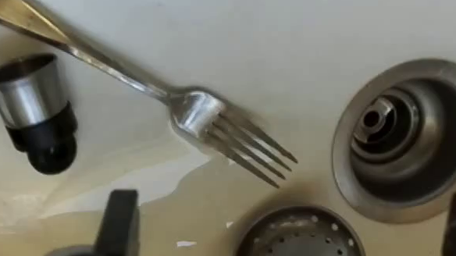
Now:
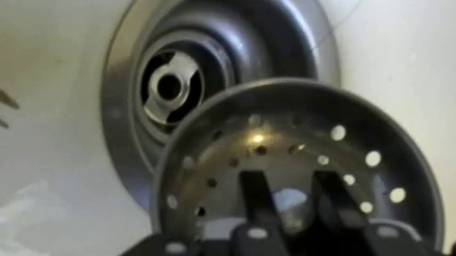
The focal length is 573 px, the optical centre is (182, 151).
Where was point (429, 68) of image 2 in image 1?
out of view
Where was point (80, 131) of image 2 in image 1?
[320, 163]
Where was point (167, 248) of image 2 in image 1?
on the gripper
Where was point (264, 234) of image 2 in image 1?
on the gripper
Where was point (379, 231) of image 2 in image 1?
on the gripper
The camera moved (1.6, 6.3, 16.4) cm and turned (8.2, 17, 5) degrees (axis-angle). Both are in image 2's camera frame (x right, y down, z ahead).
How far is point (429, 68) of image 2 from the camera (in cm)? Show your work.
In image 1: out of view, so can't triangulate
Depth ≈ 26.9 cm
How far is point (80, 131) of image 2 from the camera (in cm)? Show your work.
In image 1: (320, 163)
Lens distortion: small
Without the rotation = (320, 163) rotated by (-8.2, -17, -5) degrees = (152, 240)
Disparity in y = 240 − 131 = 109 px
Pixels from centre = 240 − 151 = 89 px
Depth = (focal length × move down − pixels from centre × move ahead) / disparity = (573 × 6.3 − 89 × 16.4) / 109 = (3609.9 − 1459.6) / 109 = 2150.3 / 109 = 19.7 cm
